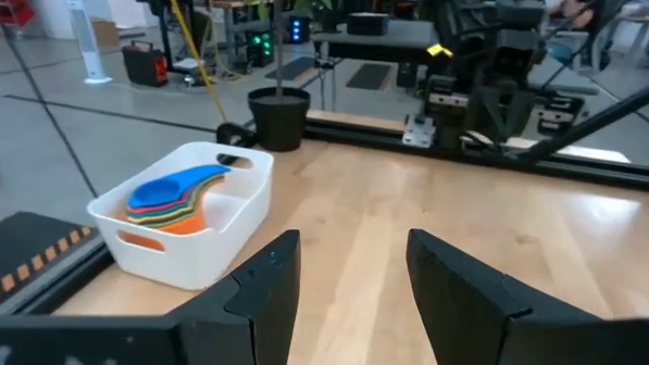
Q1. depth of the measuring cups at pixel [176, 200]
(Unit: feet) Answer in a sentence.
A1. The scene depth at the measuring cups at pixel [176, 200] is 1.3 ft.

Q2. Depth reading at the surface at [200, 111]? (Unit: feet) Answer in a sentence.
A2. The surface at [200, 111] lies at roughly 11.7 ft from the camera.

Q3. Which one is more in the foreground, the surface at [34, 142] or the surface at [404, 35]? Answer in a sentence.
A3. Of the surface at [404, 35] and the surface at [34, 142], the one nearer the lens is the surface at [404, 35].

Q4. Depth estimate for the surface at [86, 53], please. (Unit: feet) Answer in a sentence.
A4. From where the picture was taken, the surface at [86, 53] is about 13.6 ft away.

